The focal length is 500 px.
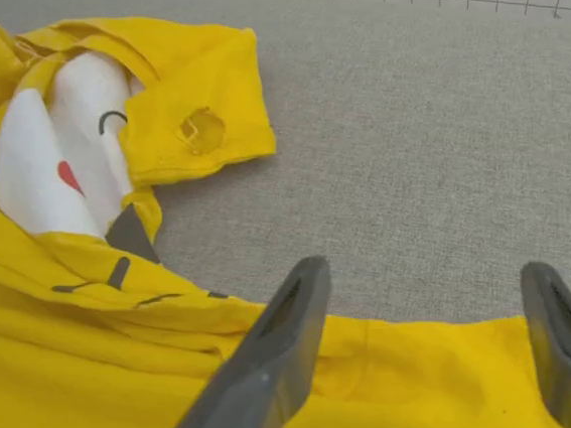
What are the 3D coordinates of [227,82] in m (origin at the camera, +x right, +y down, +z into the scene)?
(-0.026, -0.064, 0.256)

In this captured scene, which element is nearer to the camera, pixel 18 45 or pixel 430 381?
pixel 430 381

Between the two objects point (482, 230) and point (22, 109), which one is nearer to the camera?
point (482, 230)

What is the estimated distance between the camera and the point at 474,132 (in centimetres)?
24.4

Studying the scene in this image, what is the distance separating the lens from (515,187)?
0.701ft

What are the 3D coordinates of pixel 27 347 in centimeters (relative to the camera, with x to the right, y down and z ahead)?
(-8.9, 4.8, 19.8)

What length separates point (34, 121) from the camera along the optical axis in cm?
23.0

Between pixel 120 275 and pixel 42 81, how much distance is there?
0.339ft

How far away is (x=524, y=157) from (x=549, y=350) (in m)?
0.173

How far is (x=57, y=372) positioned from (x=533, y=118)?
0.784 ft

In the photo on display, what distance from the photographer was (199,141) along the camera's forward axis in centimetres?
24.1

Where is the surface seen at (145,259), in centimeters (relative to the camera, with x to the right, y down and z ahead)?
(-5.0, 1.7, 20.2)

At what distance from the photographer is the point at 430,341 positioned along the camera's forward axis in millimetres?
166

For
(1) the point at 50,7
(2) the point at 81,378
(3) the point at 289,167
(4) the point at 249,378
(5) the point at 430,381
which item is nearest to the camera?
(4) the point at 249,378

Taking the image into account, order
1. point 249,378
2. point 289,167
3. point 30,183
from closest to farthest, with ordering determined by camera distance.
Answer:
point 249,378
point 30,183
point 289,167

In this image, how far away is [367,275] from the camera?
0.198 metres

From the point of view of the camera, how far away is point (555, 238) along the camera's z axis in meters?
0.191

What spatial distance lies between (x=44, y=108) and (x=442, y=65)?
206 mm

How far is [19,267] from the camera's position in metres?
0.207

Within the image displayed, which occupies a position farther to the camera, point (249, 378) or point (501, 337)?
point (501, 337)

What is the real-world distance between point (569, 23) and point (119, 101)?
0.960 feet

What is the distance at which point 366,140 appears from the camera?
25.1 centimetres
